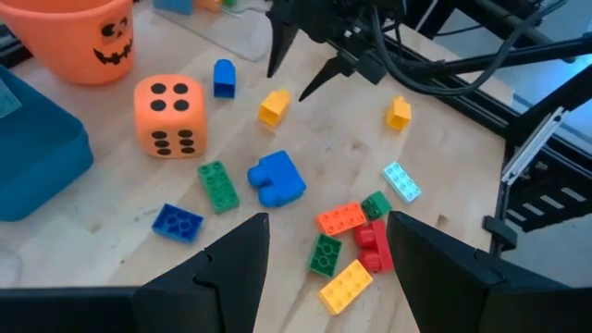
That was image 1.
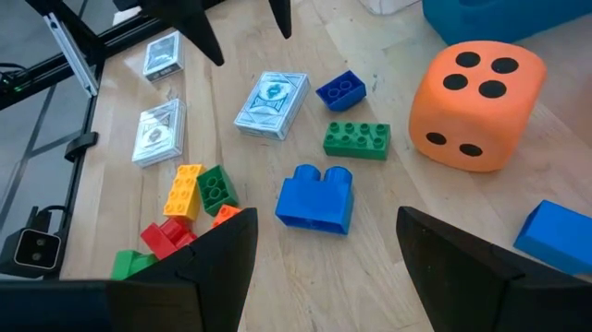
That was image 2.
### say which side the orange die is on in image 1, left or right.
left

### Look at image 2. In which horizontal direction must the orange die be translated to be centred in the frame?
left

